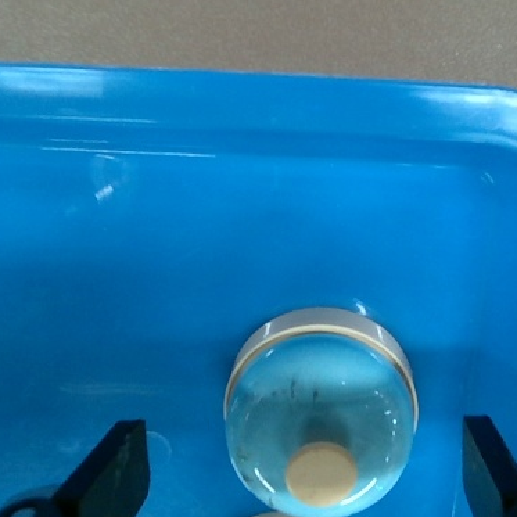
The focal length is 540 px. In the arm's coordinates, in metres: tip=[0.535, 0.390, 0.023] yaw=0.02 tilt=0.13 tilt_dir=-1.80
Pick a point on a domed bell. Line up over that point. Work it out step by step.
Domed bell: at (320, 409)
Where the gripper would land: (304, 427)
Error right in the image ≈ 0.006 m
Error up in the image ≈ 0.012 m
Image right, in the arm's axes = (cos(yaw), sin(yaw)) = (cos(0.02), sin(0.02)) = (1.000, 0.020)
Image up, in the arm's axes = (-sin(yaw), cos(yaw)) = (-0.020, 1.000)
Move = error right * image right + error up * image up = 0.006 * (1.000, 0.020) + 0.012 * (-0.020, 1.000) = (0.006, 0.012) m
Goal = tip + move = (0.535, 0.390) + (0.006, 0.012) = (0.541, 0.402) m
Distance to move = sqrt(0.006^2 + 0.012^2) = 0.013 m
Lined up before moving (within 0.02 m)? 0.013 < 0.02, so yes
